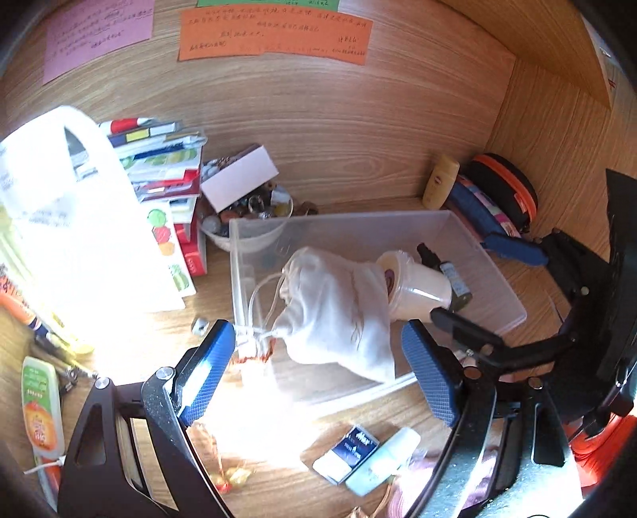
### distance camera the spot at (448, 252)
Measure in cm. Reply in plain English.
The distance between the lens and the spot at (448, 252) is 27 cm.

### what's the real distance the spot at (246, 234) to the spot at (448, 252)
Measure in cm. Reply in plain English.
The vector from the spot at (246, 234) to the spot at (448, 252) has a length of 23 cm.

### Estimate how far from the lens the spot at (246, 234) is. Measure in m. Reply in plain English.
The distance between the lens and the spot at (246, 234) is 0.21 m.

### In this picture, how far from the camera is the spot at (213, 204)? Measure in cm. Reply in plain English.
The spot at (213, 204) sits 21 cm from the camera.

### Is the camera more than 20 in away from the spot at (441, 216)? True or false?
False

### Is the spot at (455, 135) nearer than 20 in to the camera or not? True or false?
True

